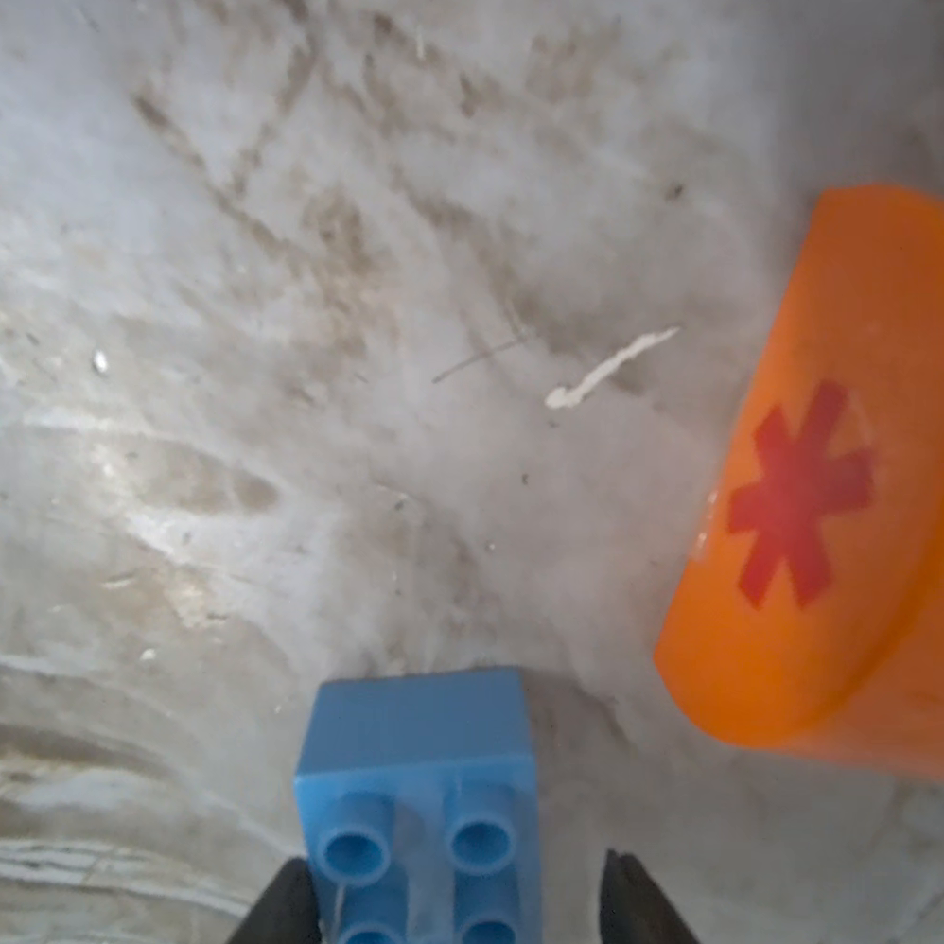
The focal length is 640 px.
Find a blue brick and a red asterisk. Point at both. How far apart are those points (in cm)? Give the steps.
Blue brick: at (418, 758), depth ≈ 8.3 cm
Red asterisk: at (810, 486), depth ≈ 6.8 cm
Difference across the image ≈ 5.4 cm
Depth difference = 8.3 - 6.8 = 1.5 cm
Straight-line distance = √(difference across the image² + depth difference²) = √(5.4² + 1.5²) = 5.6 cm
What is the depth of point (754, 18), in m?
0.070
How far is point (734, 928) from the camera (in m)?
0.122
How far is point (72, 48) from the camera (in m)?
0.069
